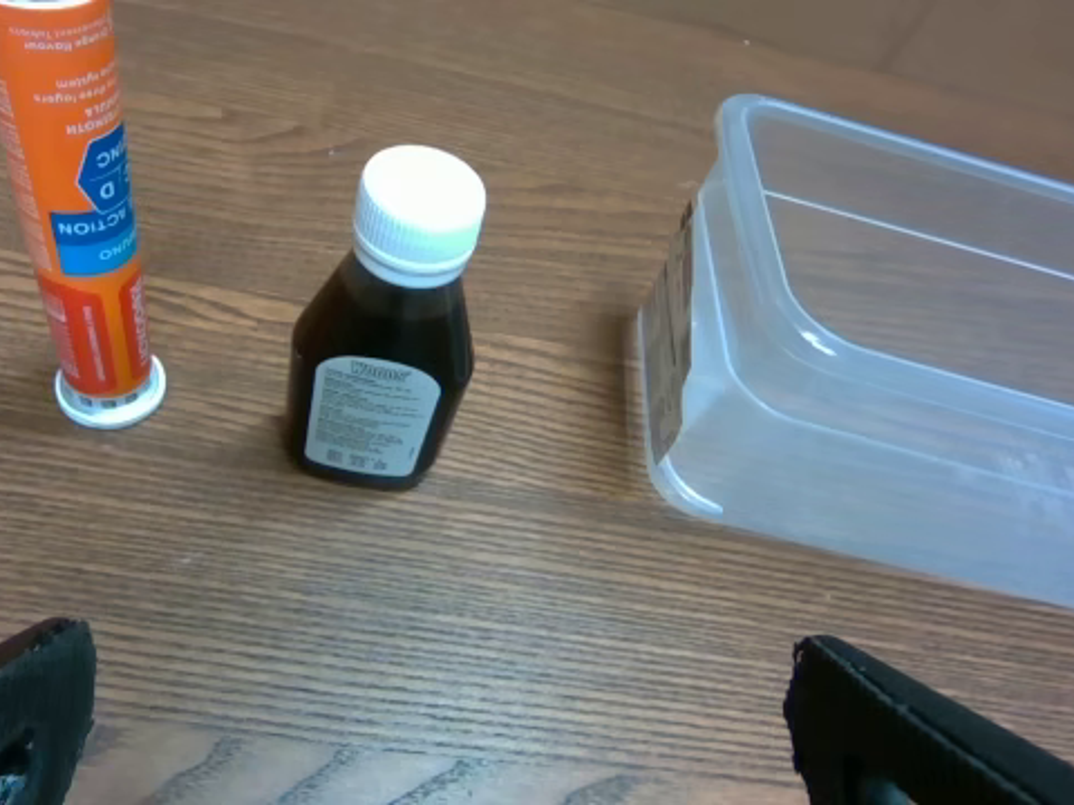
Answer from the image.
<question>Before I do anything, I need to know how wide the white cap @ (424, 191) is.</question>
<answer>0.029 m</answer>
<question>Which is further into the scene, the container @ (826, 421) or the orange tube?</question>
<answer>The container</answer>
